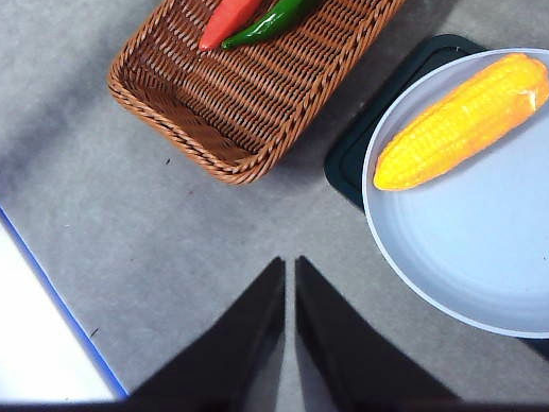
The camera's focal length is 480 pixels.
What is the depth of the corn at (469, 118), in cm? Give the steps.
Actual span ≈ 13.5 cm
Opposite edges: (374, 184), (545, 67)
Apparent span = sqrt((545 - 374)^2 + (184 - 67)^2) = 207 px
Distance = focal length * actual span / apparent span = 480 * 13.5 / 207 = 31.3 cm
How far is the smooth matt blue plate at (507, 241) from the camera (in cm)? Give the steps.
Actual span ≈ 19.2 cm
Opposite edges: (490, 51), (490, 330)
Apparent span = 330 - 51 = 279 px
Distance = focal length * actual span / apparent span = 480 * 19.2 / 279 = 33.0 cm
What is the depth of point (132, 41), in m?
0.427
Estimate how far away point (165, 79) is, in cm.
45.3
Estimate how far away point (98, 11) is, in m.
0.557
